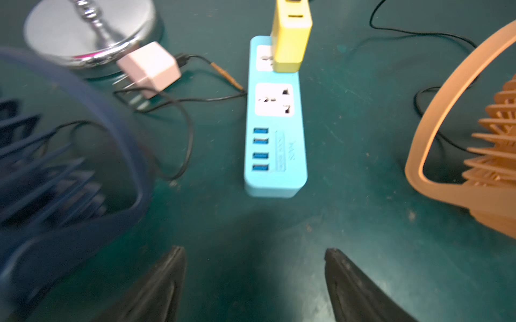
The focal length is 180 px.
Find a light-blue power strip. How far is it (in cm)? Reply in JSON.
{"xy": [275, 163], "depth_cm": 13.9}
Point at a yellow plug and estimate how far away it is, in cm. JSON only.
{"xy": [293, 17], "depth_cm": 14.2}
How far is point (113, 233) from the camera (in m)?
0.114
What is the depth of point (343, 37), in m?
0.236
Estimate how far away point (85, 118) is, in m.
0.179
